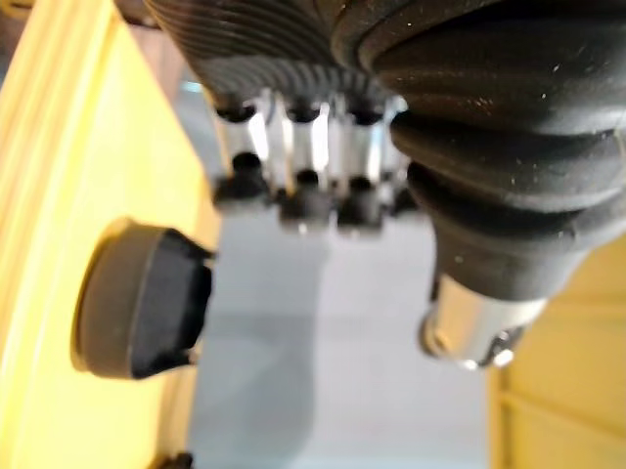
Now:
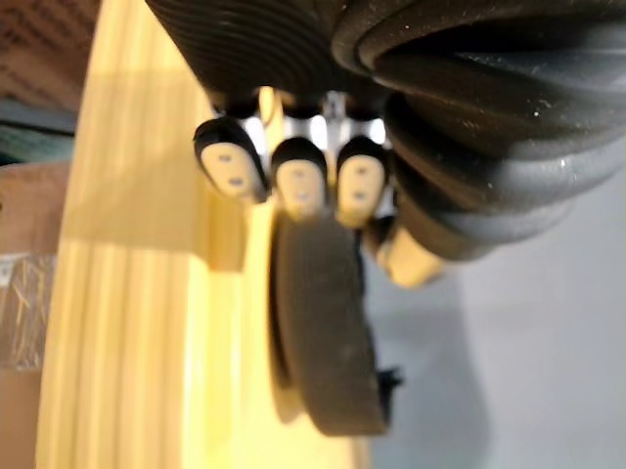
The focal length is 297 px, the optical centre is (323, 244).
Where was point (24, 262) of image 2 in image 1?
out of view
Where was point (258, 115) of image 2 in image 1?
on the gripper
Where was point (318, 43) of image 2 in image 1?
on the gripper
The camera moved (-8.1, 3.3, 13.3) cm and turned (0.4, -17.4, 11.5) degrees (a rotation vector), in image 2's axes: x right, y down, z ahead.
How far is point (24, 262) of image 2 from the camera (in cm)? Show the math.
Same point in image 1: out of view, so can't triangulate
Depth ≈ 27.3 cm
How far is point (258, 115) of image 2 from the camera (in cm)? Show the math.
Same point in image 1: it moves with the camera, so can't triangulate
Depth ≈ 8.7 cm
